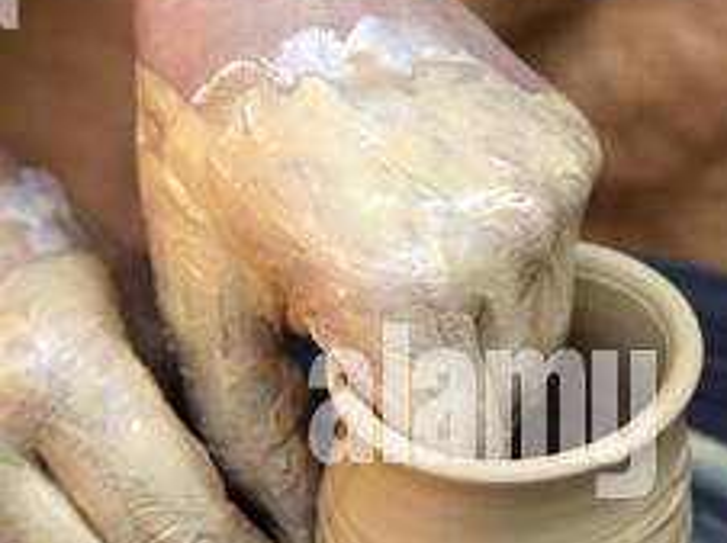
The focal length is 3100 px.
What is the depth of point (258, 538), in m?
0.745
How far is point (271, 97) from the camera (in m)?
0.714
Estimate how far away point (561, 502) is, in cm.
68.1
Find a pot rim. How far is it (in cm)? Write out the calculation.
Position in the image: (580, 454)
Opposite edges: (381, 461), (699, 332)
Size in the image = sqrt((699 - 381)**2 + (461 - 332)**2) = 343 px
Real size ~ 7.7 cm
Depth = focal length * real size / size in the image = 3100 * 7.7 / 343 = 69.6 cm
